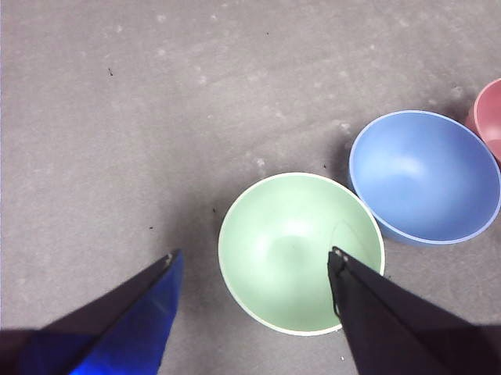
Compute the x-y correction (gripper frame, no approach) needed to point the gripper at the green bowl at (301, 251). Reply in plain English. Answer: To line the gripper up with the green bowl at (301, 251) in its own frame, it should move 5.0 cm to the right and 13.1 cm down.
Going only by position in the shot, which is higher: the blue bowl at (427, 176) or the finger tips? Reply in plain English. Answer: In the shot, the blue bowl at (427, 176) appears higher than the finger tips.
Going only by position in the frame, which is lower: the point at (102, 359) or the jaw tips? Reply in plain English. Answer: The point at (102, 359) is lower in the frame.
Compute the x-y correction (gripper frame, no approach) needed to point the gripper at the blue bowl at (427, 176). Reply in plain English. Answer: To center the blue bowl at (427, 176) on the tool axis, the gripper moves 20.4 cm to the right and 6.4 cm down.
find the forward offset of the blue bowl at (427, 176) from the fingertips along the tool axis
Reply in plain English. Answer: Along the tool axis, the blue bowl at (427, 176) sits beyond the tool tip by 29.0 cm.
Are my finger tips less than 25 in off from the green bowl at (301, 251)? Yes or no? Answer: Yes.
